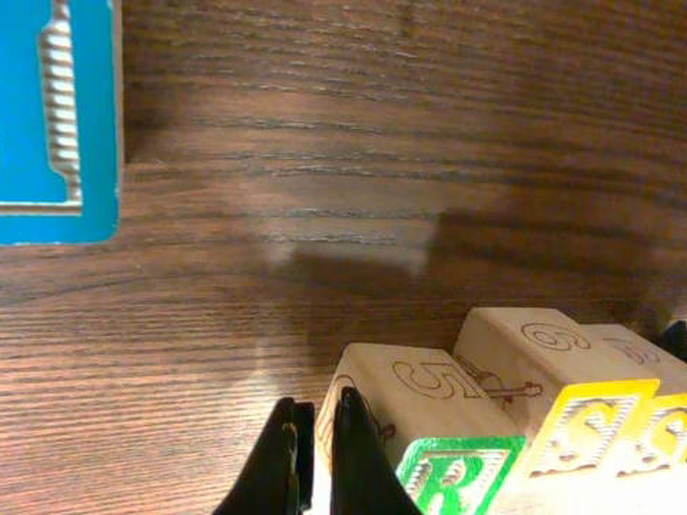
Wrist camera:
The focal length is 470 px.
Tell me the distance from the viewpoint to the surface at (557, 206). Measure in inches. 5 inches from the camera.
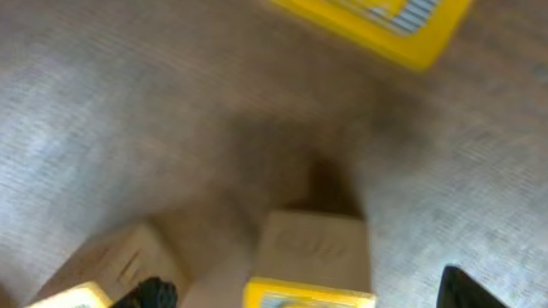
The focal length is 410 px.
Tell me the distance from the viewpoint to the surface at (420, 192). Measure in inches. 5 inches from the camera.
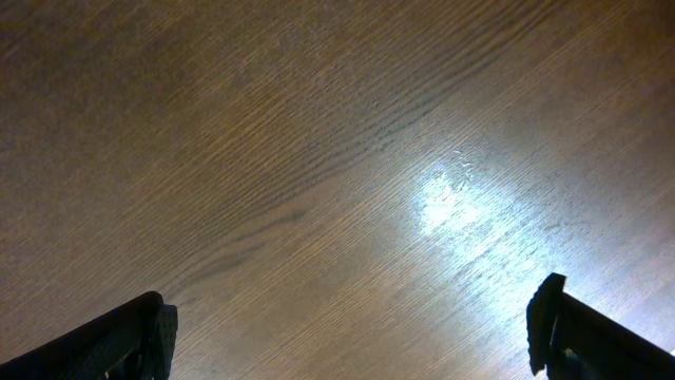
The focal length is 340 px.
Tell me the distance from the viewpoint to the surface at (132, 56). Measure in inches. 8 inches from the camera.
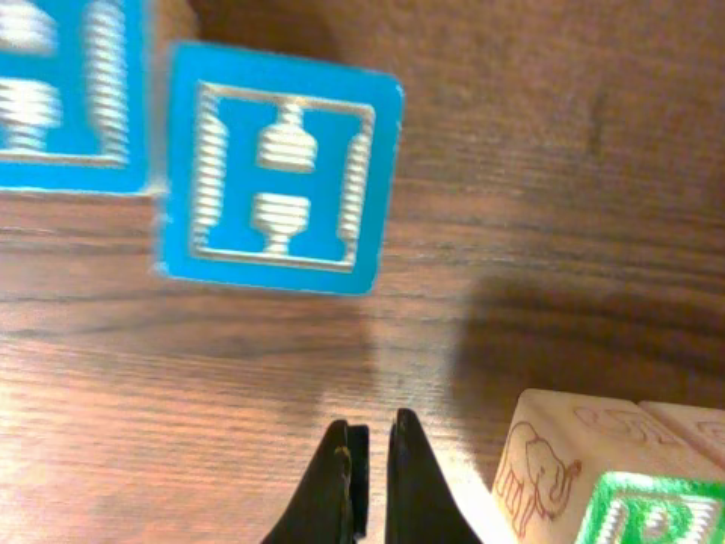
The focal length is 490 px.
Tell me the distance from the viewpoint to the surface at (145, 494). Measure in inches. 4 inches from the camera.
